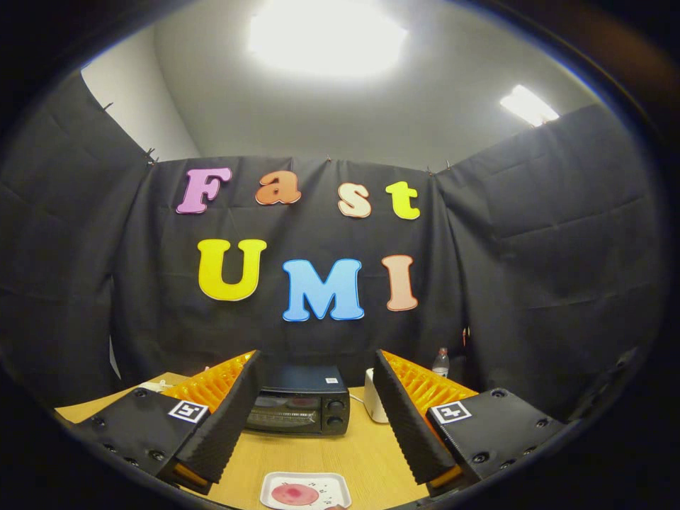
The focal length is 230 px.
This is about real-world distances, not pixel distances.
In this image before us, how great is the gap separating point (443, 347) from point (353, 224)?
32.39 inches

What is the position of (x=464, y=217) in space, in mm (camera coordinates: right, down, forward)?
(634, -217, 1023)

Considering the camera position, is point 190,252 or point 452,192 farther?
point 452,192

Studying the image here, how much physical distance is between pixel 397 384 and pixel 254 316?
863mm

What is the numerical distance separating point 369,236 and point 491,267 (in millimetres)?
603

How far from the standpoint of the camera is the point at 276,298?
0.889 m

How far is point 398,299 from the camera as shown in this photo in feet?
3.323

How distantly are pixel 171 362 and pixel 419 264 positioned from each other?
1.293 m

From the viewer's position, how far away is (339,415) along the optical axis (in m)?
0.399

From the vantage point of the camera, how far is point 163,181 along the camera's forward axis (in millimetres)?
883

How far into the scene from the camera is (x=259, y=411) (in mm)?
380

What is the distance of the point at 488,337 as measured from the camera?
0.754m

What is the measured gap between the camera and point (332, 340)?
2.921 ft

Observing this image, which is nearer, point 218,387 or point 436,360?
point 218,387

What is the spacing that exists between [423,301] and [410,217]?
1.634ft

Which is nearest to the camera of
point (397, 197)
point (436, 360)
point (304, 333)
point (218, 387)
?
point (218, 387)

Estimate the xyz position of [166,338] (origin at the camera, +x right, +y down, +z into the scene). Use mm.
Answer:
(-737, 412, 701)

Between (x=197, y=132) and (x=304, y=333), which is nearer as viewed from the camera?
(x=304, y=333)

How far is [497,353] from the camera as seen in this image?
68.0cm

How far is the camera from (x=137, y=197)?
2.515 feet

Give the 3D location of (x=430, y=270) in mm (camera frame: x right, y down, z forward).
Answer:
(449, 85, 1069)

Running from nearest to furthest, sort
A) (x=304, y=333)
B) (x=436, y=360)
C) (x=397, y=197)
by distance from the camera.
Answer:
(x=436, y=360) < (x=304, y=333) < (x=397, y=197)

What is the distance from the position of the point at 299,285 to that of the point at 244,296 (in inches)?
9.32
